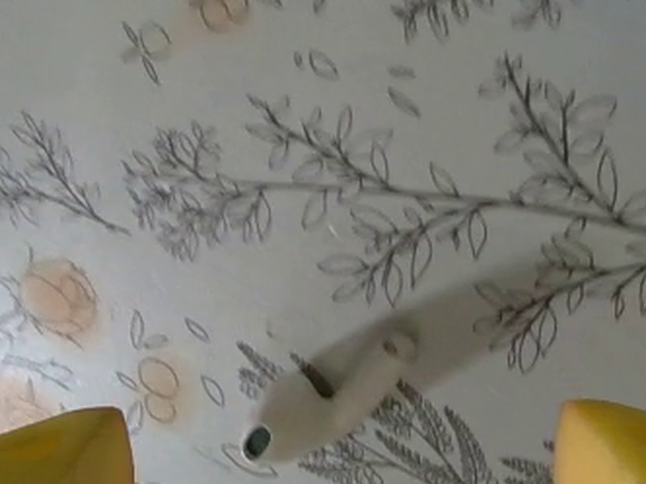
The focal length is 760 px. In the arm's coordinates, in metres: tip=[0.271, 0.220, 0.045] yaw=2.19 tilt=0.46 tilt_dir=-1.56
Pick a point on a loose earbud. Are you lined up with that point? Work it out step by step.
Loose earbud: pixel (325, 403)
Where the gripper would land: (417, 337)
Offset right in the image ≈ -0.016 m
Offset up in the image ≈ -0.016 m
Image right, in the arm's axes = (cos(yaw), sin(yaw)) = (cos(2.19), sin(2.19)) = (-0.580, 0.814)
Image up, in the arm's axes = (-sin(yaw), cos(yaw)) = (-0.814, -0.580)
Move = offset right × image right + offset up × image up = -0.016 × (-0.580, 0.814) + (-0.016) × (-0.814, -0.580) = (0.022, -0.004) m
Target = tip + move = (0.271, 0.220) + (0.022, -0.004) = (0.293, 0.216) m
Distance to move = √(0.022² + (-0.004)²) = 0.022 m
Lined up (within 0.02 m)? 0.022 ≥ 0.02, so no
